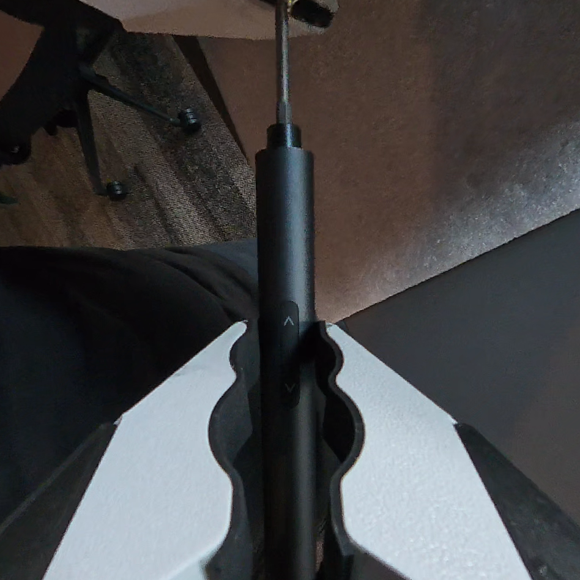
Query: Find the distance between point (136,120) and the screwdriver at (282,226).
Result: 172.4 centimetres
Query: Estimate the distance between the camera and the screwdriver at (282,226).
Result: 14.0 centimetres
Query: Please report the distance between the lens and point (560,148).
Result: 18.9 centimetres
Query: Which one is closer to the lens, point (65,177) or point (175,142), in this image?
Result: Point (175,142)
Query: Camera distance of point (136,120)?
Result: 171.0 centimetres
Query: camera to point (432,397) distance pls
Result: 21.9 centimetres
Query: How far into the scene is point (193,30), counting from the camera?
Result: 16.6 centimetres
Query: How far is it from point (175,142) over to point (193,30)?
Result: 154.8 centimetres
